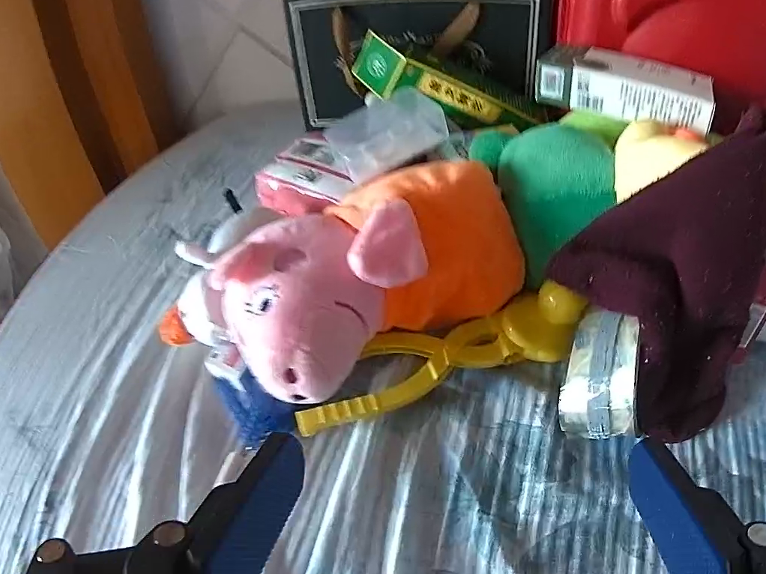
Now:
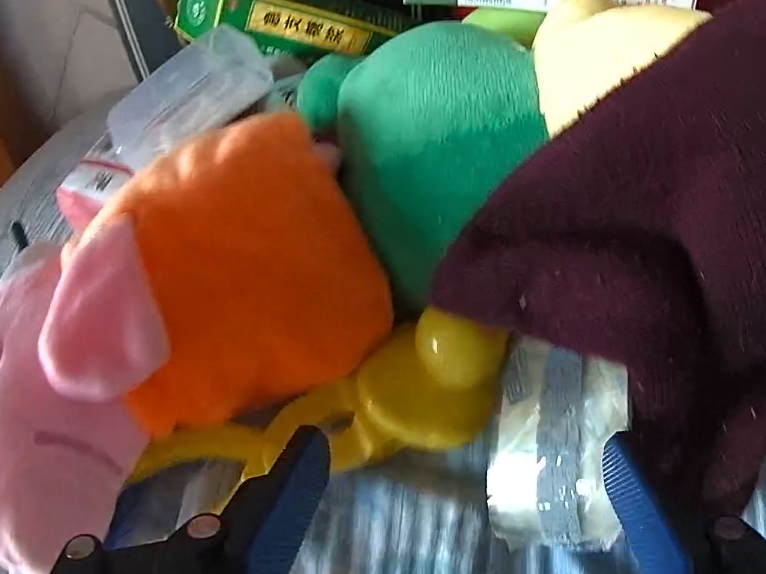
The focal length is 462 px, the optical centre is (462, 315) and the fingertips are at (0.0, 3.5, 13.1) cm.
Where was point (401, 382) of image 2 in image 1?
[527, 319]
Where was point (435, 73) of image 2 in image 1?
[562, 158]
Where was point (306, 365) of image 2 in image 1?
[480, 300]
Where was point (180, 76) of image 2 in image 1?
[379, 118]
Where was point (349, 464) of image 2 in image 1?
[489, 365]
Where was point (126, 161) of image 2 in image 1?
[339, 165]
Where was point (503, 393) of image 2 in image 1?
[574, 341]
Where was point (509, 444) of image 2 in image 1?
[574, 371]
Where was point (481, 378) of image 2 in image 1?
[570, 321]
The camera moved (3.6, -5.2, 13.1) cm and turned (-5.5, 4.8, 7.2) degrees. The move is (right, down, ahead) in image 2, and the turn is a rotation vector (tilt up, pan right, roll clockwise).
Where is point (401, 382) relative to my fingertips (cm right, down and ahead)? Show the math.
Match in image 1: (527, 319)
Lens distortion: small
With the camera's turn undone = (527, 319) rotated by (5.5, -4.8, -7.2) degrees = (485, 269)
Parallax in y = 269 - 382 = -113 px
Pixels from centre = 269 - 315 = -46 px
Depth = (focal length * move down - pixels from centre * move ahead) / parallax = (462 * (-5.2) - (-46) * 13.1) / (-113) = (-2402.4 - (-602.6)) / (-113) = -1799.8 / (-113) = 15.9 cm
Right of the camera = (x - centre x) * depth / focal length = (401 - 462) * 15.9 / 462 = -2.1 cm
Down from the camera = (y - centre y) * depth / focal length = (382 - 315) * 15.9 / 462 = 2.3 cm
From the fingertips = (right, down, depth) - fingertips = (-2.1, 2.3, 15.9) - (0.0, 3.5, 13.1) = (-2.1, -1.2, 2.8) cm
Between the fingers? no
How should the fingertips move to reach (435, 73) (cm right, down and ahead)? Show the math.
Match in image 1: (562, 158)
Lens distortion: too large to triangulate
Depth by eye ≈ 14.0 cm
Right of the camera ≈ -0.9 cm
Down from the camera ≈ -8.2 cm
From the fingertips = (right, down, depth) - fingertips = (-0.9, -8.2, 14.0) - (0.0, 3.5, 13.1) = (-0.9, -11.7, 0.9) cm
Between the fingers? no
